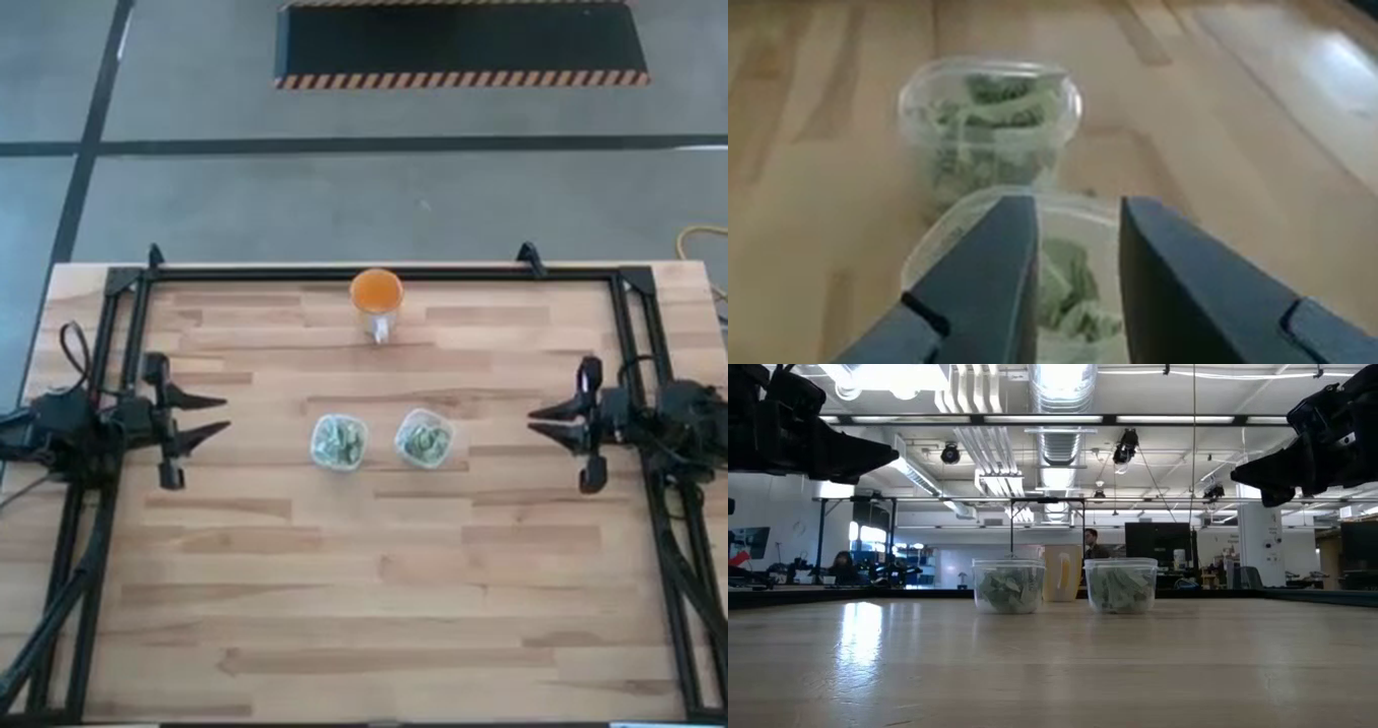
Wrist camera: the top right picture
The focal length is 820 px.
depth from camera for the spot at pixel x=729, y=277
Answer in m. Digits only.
0.365

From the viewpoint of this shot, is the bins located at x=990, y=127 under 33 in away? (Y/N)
Y

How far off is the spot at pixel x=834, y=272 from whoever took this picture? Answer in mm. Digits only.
371

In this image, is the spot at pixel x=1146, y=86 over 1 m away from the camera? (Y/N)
N

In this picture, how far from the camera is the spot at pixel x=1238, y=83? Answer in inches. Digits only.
21.6

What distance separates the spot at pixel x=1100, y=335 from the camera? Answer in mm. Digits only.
289

